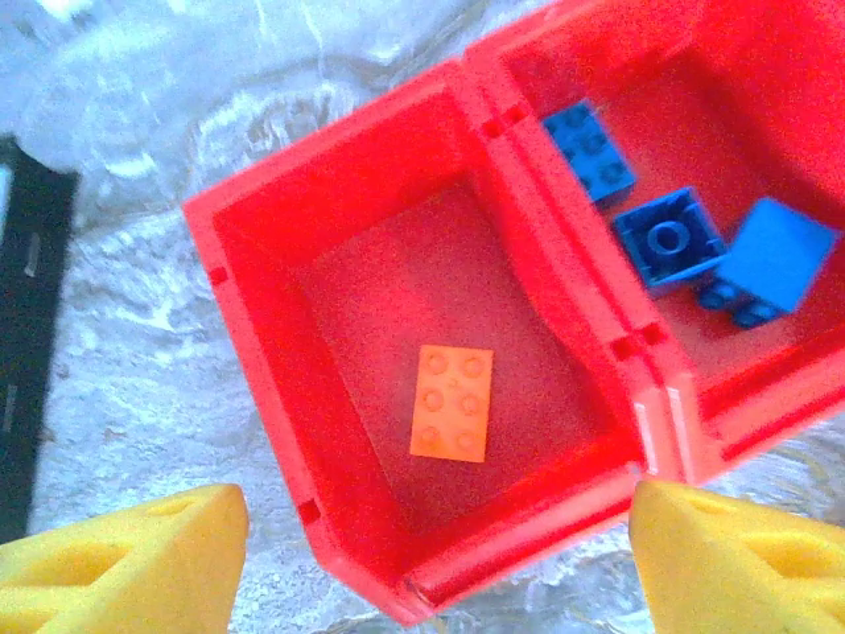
Which border of the frame, left or right, lies furthest from the blue brick at [779, 251]? Left
After a 90-degree counterclockwise rotation of the image, is the blue brick at [779, 251] positioned below or above the orange brick at [453, 379]? Above
Facing the lens head-on, would the blue lego at [576, 131] be off to your left or right? Left
